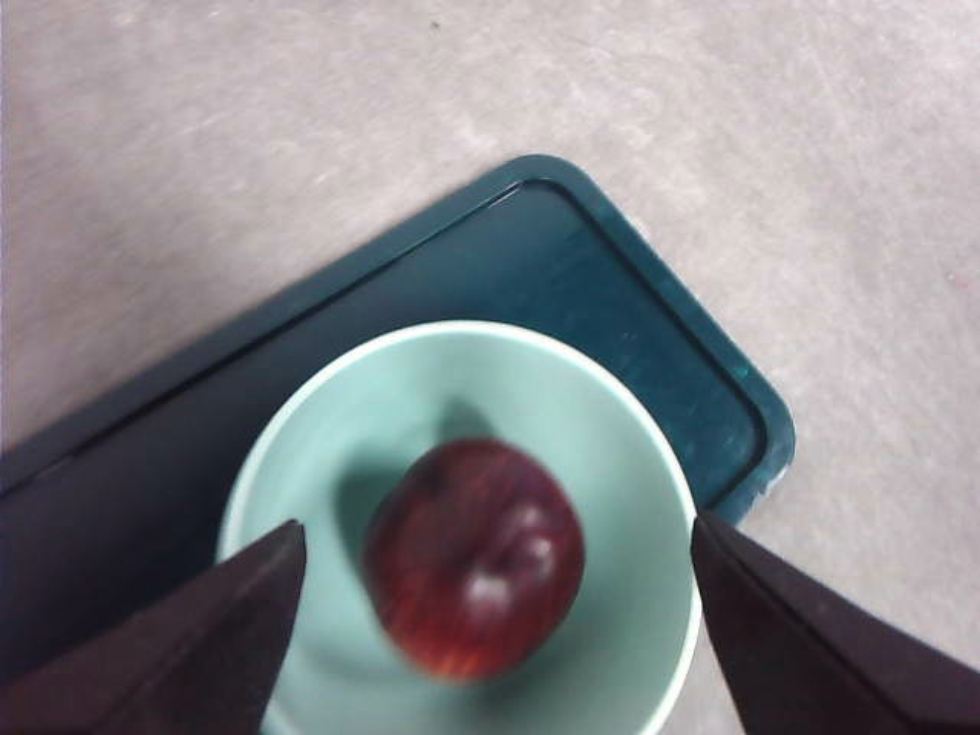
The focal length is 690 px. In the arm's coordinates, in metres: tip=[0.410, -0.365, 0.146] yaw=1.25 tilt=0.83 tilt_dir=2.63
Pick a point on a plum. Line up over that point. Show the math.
Plum: pixel (473, 558)
Where the gripper would land: (460, 584)
Gap right in the picture: about 0.003 m
Gap up in the picture: about 0.005 m
Picture right, in the arm's axes = (cos(yaw), sin(yaw)) = (cos(1.25), sin(1.25)) = (0.315, 0.949)
Picture up, in the arm's axes = (-sin(yaw), cos(yaw)) = (-0.949, 0.315)
Move = gap right * picture right + gap up * picture up = 0.003 * (0.315, 0.949) + 0.005 * (-0.949, 0.315) = (-0.004, 0.004) m
Goal = tip + move = (0.410, -0.365) + (-0.004, 0.004) = (0.406, -0.361) m
Distance to move = sqrt((-0.004)^2 + 0.004^2) = 0.006 m
Already lined up (within 0.02 m)? 0.006 < 0.02, so yes
